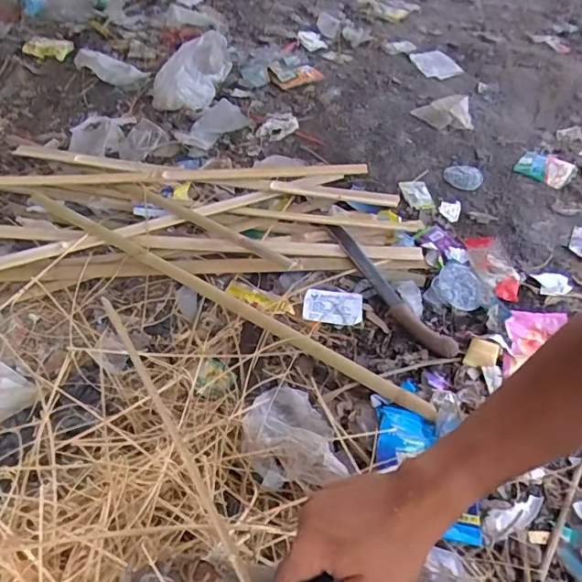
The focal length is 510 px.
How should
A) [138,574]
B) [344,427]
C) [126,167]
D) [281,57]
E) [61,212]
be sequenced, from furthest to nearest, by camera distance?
1. [281,57]
2. [126,167]
3. [61,212]
4. [344,427]
5. [138,574]

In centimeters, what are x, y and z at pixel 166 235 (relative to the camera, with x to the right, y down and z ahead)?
(-25.1, -11.1, 103.0)

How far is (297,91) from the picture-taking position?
1.35 meters

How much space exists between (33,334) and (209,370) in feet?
1.02

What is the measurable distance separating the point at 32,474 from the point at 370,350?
532mm

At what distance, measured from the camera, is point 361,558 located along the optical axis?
354 millimetres

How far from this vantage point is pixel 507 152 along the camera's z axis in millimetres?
1226

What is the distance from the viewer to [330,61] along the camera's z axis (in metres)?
1.47

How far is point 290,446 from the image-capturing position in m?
0.70

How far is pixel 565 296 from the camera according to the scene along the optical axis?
94.2 centimetres

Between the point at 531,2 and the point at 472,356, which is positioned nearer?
the point at 472,356

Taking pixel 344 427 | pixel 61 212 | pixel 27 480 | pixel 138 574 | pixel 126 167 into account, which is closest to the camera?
pixel 138 574

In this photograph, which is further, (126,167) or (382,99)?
(382,99)

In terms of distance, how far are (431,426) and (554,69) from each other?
1.23 m

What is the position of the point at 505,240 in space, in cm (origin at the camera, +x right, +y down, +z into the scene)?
(43.9, -10.4, 104.7)

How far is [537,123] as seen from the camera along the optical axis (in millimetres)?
1321

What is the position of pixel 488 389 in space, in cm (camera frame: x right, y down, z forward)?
(31.3, 15.6, 81.3)

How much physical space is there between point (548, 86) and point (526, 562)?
1.25 meters

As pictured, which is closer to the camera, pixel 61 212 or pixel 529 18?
pixel 61 212

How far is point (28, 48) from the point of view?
1.50 m

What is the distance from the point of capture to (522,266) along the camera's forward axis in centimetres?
100.2

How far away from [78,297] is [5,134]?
60.8 cm

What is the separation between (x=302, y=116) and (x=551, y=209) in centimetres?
62.9
